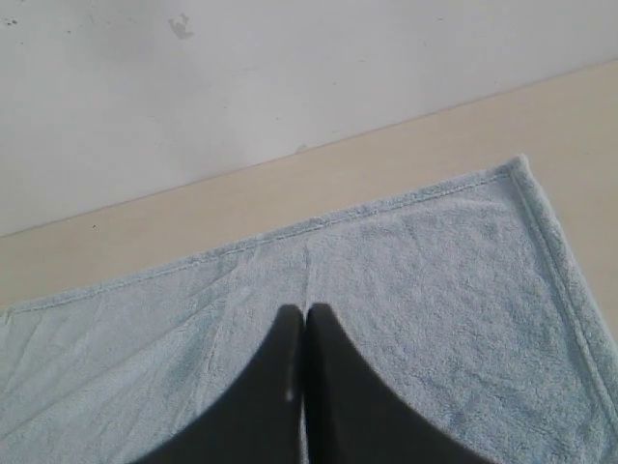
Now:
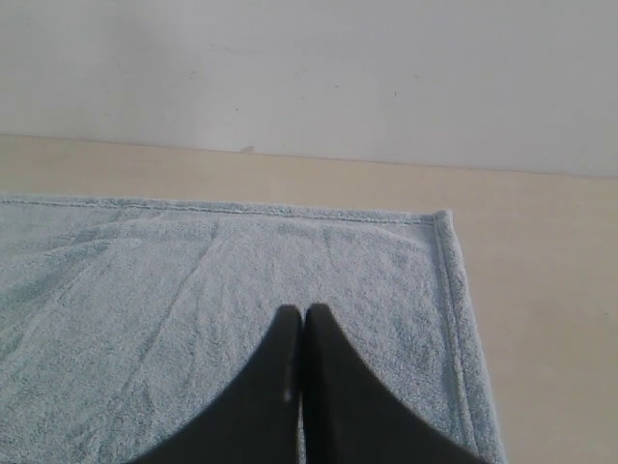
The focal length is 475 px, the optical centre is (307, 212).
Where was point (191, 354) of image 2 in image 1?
hidden
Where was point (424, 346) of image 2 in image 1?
[542, 325]
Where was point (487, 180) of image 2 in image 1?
[552, 95]
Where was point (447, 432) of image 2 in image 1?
[589, 414]
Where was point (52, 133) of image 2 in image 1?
[132, 197]
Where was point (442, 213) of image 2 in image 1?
[516, 161]
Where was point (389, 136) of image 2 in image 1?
[434, 88]
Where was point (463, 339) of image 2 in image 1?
[578, 306]
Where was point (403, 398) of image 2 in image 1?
[537, 388]
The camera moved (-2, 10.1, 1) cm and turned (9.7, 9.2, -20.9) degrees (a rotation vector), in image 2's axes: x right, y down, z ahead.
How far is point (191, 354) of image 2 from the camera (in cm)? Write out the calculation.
Match in image 1: hidden, so can't triangulate
Depth by eye ≈ 36.7 cm
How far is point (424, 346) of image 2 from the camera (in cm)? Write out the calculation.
Match in image 1: (542, 325)
Lens distortion: small
With the camera's turn undone = (542, 325) rotated by (-9.7, -9.2, 20.9) degrees = (398, 469)
Disparity in y = 469 - 346 = 123 px
Pixels from centre = 469 - 212 = 257 px
Depth = (focal length × move down - pixels from centre × move ahead) / disparity = (475 × 10.1 - 257 × 1) / 123 = (4797.5 - 257) / 123 = 4540.5 / 123 = 36.9 cm
